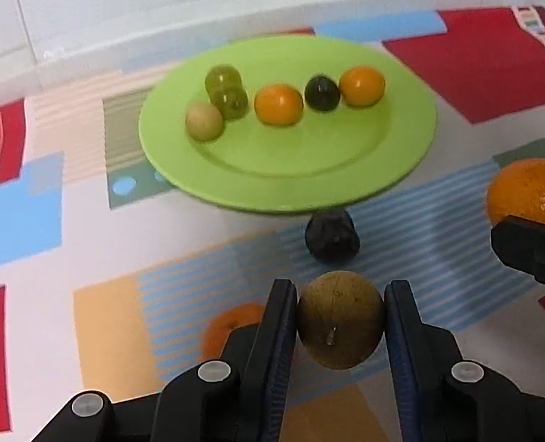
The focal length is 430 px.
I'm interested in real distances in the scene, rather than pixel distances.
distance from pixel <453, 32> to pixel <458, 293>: 34cm
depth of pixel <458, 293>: 21cm
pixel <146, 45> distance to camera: 36cm
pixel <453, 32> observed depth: 41cm
